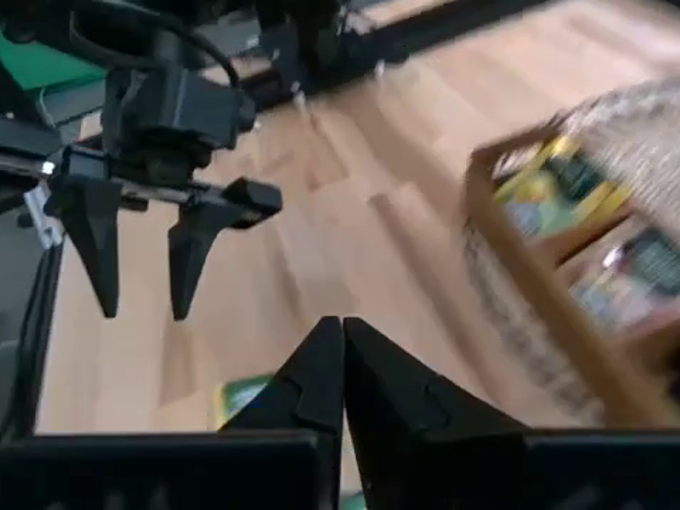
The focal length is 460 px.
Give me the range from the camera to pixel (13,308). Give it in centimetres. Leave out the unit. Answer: 173.9
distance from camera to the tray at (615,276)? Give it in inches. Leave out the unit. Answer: 11.4
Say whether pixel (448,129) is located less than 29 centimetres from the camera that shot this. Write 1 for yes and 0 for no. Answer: 0
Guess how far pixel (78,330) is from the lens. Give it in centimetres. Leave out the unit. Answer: 39.4
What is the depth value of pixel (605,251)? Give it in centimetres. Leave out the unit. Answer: 29.8
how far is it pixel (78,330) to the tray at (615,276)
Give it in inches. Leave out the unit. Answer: 16.5
